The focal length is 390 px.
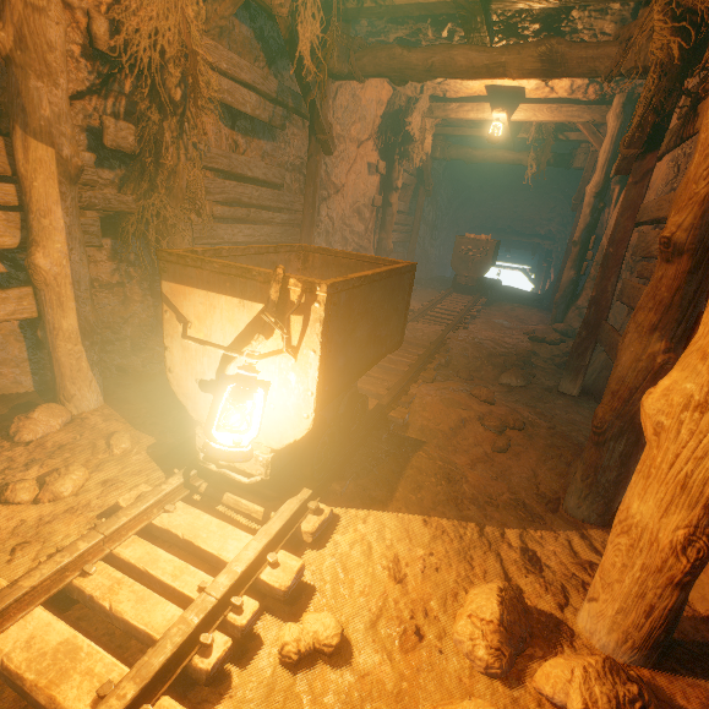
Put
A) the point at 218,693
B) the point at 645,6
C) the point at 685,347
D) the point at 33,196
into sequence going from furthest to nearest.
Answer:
1. the point at 645,6
2. the point at 33,196
3. the point at 685,347
4. the point at 218,693

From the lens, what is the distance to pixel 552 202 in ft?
52.5

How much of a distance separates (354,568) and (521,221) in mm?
19651

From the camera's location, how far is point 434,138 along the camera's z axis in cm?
1076

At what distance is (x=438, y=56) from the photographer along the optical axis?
4.92m

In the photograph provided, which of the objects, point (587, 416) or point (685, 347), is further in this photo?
point (587, 416)

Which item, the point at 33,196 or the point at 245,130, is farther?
the point at 245,130

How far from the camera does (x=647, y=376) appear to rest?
2447 mm

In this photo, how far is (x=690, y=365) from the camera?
155 centimetres

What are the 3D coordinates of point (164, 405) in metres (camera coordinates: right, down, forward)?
(-1.78, 0.48, 3.68)

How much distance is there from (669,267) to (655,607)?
183cm

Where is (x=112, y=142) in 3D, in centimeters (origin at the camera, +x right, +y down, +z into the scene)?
(-207, -181, 336)

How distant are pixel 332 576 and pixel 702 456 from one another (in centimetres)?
182

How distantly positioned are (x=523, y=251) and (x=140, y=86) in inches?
867

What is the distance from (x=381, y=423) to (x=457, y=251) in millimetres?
7676

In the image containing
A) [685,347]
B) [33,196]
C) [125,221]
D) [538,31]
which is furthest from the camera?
[538,31]

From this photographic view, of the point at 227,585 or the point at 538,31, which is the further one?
the point at 538,31

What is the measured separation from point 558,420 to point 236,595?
374 centimetres

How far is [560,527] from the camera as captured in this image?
2798 millimetres

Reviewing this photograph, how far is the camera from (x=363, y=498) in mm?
2643

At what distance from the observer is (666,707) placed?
1618mm

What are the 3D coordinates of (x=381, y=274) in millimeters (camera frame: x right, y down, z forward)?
(161, -473, 2328)

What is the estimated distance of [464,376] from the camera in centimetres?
528
